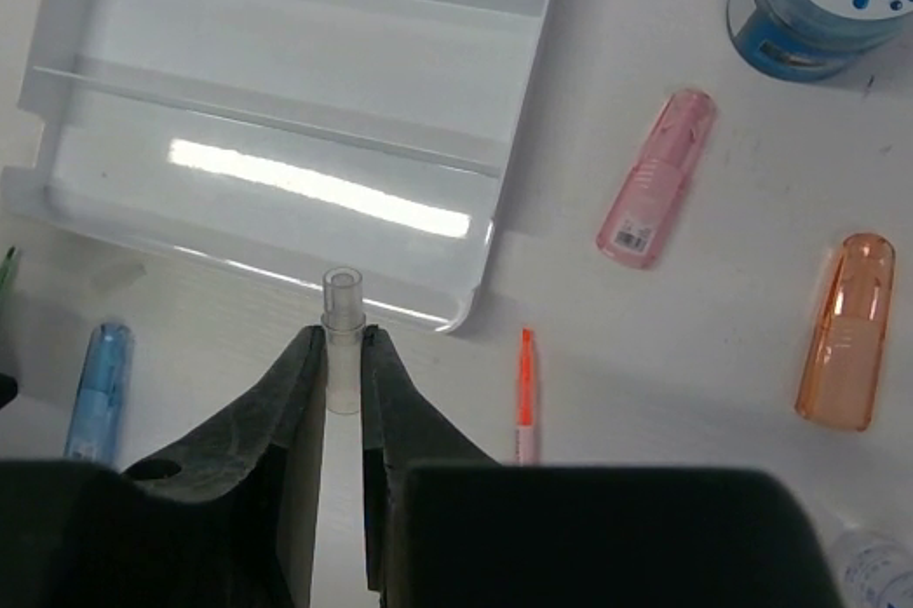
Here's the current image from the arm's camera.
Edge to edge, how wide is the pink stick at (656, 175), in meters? 0.025 m
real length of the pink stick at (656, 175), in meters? 0.086 m
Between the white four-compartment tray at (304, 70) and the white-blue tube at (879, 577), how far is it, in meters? 0.338 m
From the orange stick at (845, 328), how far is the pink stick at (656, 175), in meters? 0.101 m
